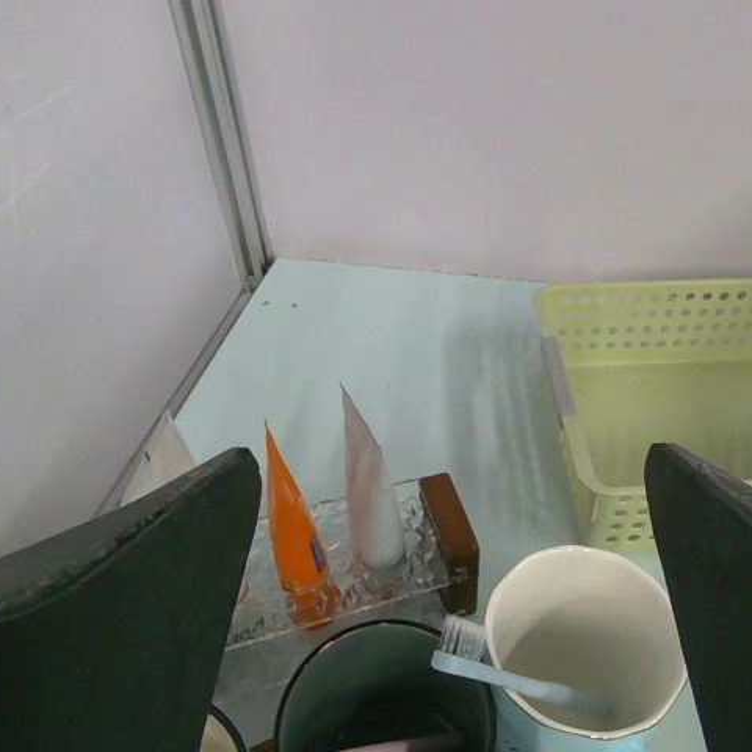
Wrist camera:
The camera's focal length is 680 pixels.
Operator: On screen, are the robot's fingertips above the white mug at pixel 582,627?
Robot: Yes.
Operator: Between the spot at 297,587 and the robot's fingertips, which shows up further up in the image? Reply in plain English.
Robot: The robot's fingertips are further up in the image.
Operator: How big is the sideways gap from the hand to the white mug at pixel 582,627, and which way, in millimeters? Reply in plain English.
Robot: Roughly 60 millimetres right for the white mug at pixel 582,627.
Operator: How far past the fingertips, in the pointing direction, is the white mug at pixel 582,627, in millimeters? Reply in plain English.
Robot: Around 32 millimetres forward.
